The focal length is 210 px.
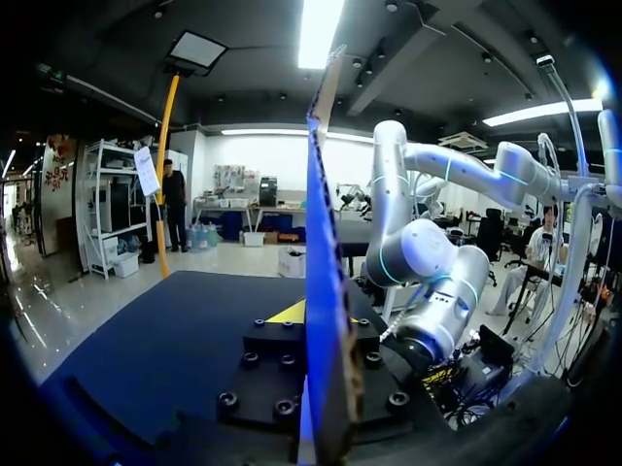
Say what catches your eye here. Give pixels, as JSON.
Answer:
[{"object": "back panel", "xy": [326, 291]}]

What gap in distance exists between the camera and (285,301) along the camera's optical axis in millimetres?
534

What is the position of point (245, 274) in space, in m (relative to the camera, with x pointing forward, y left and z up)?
(2.561, 0.885, -0.616)

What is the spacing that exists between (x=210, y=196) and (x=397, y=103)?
4.744 meters

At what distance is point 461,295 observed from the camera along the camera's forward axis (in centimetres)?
24.3

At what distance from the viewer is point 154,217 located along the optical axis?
9.554 ft

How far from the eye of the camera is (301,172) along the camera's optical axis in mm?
4662

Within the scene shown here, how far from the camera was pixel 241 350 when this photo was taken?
1.053 feet

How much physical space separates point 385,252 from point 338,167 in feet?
15.093

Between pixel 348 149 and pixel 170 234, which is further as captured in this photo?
pixel 348 149

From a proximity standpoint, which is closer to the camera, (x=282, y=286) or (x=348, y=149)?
(x=282, y=286)

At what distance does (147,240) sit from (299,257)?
2.628m

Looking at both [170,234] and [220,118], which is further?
[220,118]

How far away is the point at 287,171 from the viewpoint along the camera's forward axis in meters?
4.633

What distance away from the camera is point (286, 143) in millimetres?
4575

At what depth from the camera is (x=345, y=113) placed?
419.9 centimetres

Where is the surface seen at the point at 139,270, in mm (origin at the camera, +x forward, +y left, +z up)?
(2108, 2468, -611)

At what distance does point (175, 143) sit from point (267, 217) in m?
3.021
